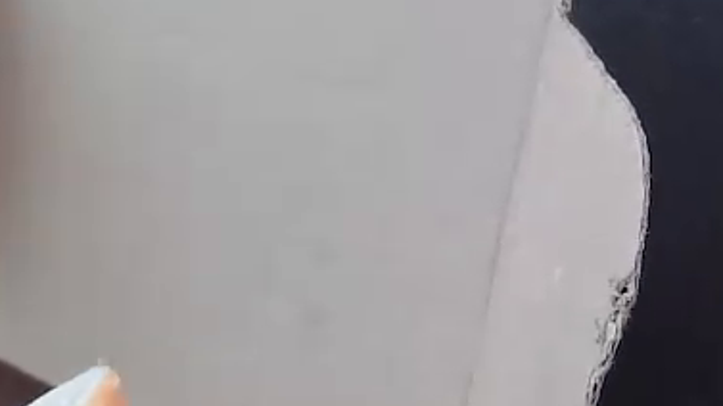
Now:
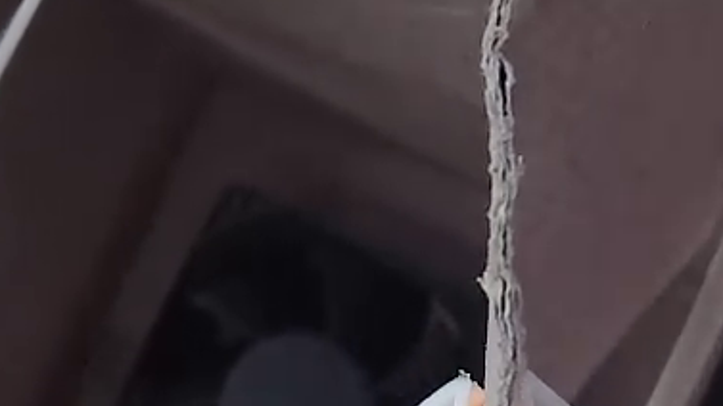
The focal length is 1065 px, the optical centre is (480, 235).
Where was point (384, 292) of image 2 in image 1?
out of view
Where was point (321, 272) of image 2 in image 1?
out of view
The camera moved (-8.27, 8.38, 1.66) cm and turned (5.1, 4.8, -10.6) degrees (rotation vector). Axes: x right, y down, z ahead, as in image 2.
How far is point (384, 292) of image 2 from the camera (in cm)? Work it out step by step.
Match in image 1: out of view, so can't triangulate
Depth ≈ 25.9 cm
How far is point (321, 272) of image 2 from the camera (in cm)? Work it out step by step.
Match in image 1: out of view, so can't triangulate
Depth ≈ 26.3 cm
